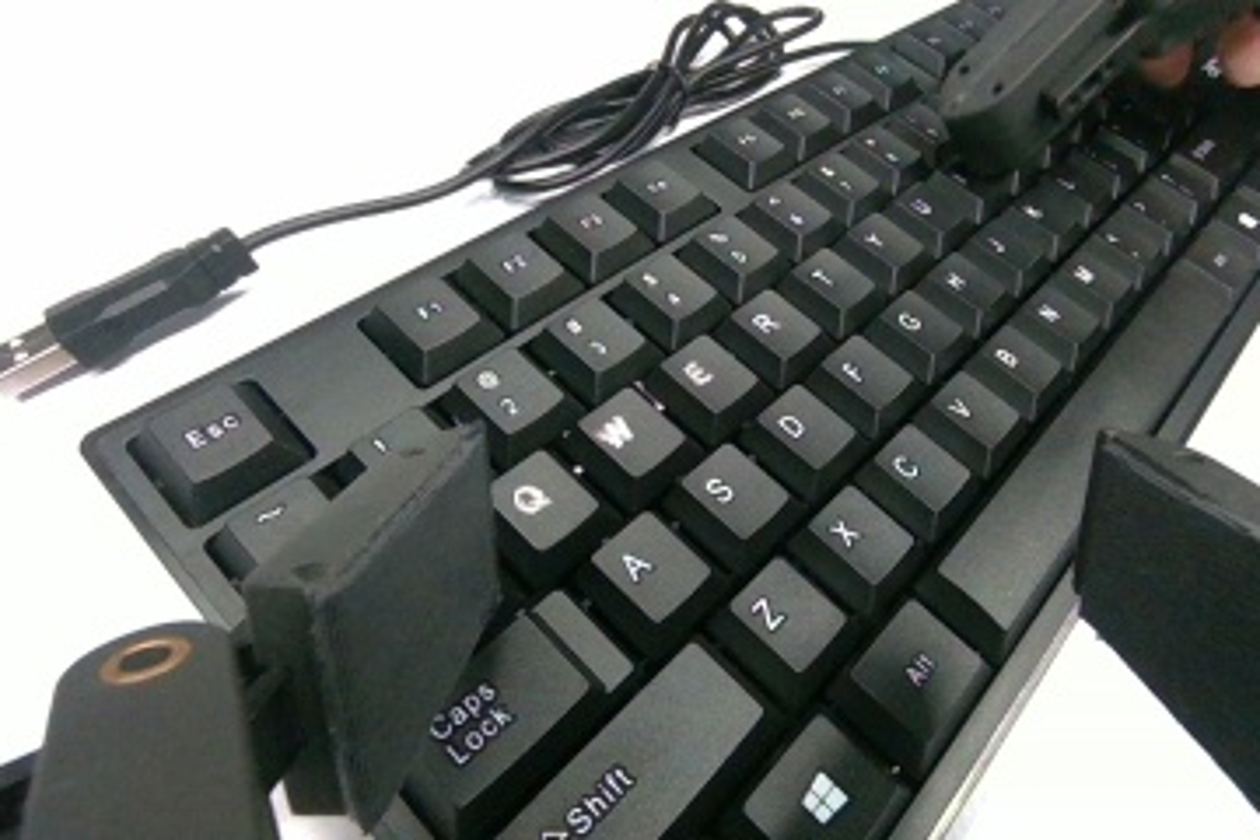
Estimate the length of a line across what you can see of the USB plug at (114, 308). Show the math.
True size ~ 1.2 cm
Edges: (103, 285), (133, 345)
Size in the image = sqrt((133 - 103)**2 + (345 - 285)**2) = 67 px
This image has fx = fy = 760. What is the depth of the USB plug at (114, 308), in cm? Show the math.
Distance = focal length * true size / size in the image = 760 * 1.2 / 67 = 13.6 cm
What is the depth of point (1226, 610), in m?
0.067
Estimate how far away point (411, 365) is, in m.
0.129
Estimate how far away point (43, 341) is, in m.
0.135
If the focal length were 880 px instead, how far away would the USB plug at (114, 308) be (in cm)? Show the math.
Distance = focal length * true size / size in the image = 880 * 1.2 / 67 = 15.8 cm
